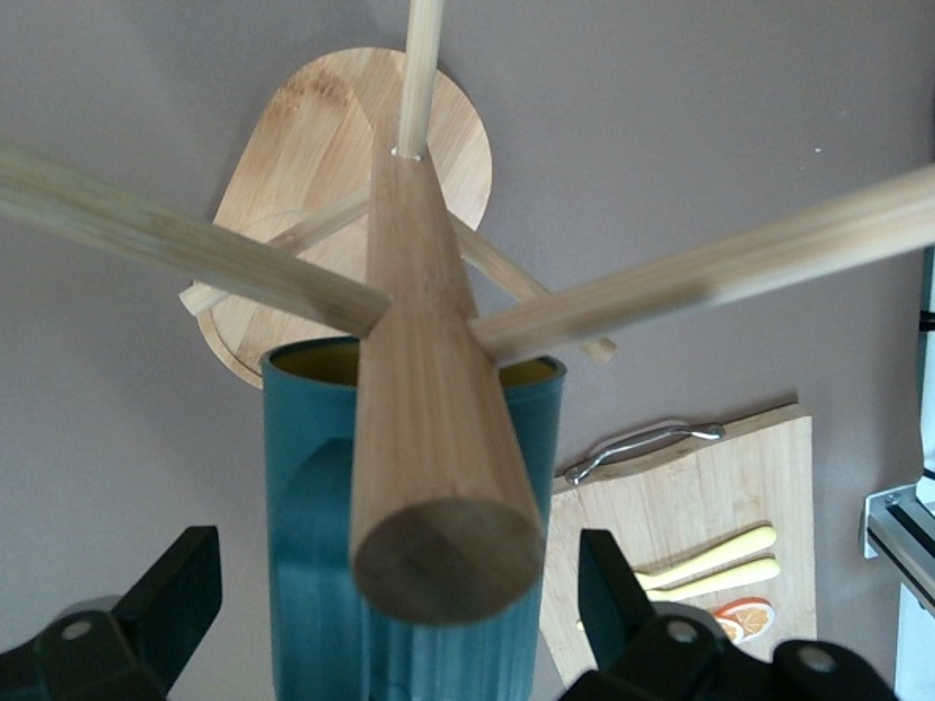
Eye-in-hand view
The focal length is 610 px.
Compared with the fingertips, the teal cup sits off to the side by eight millimetres left.
